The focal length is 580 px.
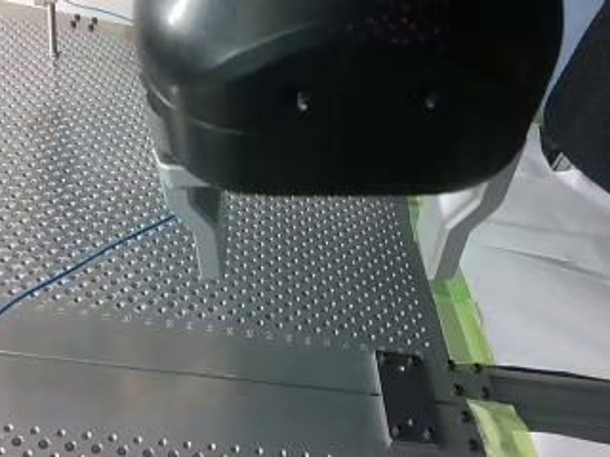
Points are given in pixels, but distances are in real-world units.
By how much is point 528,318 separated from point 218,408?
0.40 m

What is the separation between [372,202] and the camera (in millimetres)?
808

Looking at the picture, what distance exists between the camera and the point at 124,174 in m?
0.72

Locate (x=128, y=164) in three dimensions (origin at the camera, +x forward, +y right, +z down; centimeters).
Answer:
(73.7, -22.6, -8.2)

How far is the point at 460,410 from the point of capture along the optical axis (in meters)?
0.57

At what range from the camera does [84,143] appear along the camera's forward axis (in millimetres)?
747

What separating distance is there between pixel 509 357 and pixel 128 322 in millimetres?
412

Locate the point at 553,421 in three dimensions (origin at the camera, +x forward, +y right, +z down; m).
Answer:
(0.597, 0.253, 0.197)

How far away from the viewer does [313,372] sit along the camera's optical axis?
561 mm

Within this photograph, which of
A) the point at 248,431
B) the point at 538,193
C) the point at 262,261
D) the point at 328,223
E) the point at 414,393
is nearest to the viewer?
the point at 248,431

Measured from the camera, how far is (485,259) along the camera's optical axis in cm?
77.4

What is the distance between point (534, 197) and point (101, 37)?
0.76m

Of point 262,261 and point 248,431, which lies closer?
point 248,431

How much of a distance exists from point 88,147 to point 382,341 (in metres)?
0.44

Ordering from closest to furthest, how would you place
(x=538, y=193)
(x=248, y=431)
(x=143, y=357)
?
(x=248, y=431)
(x=143, y=357)
(x=538, y=193)

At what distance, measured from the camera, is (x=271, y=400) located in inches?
20.67

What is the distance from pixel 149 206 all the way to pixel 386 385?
0.34 metres

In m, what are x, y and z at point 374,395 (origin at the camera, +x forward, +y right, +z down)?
(0.560, 0.067, 0.162)

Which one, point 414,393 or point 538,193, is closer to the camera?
point 414,393

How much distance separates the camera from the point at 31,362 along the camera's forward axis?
49.4 cm

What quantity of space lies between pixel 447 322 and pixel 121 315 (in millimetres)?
355

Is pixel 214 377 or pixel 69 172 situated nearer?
pixel 214 377

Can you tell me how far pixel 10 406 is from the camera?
45.9cm
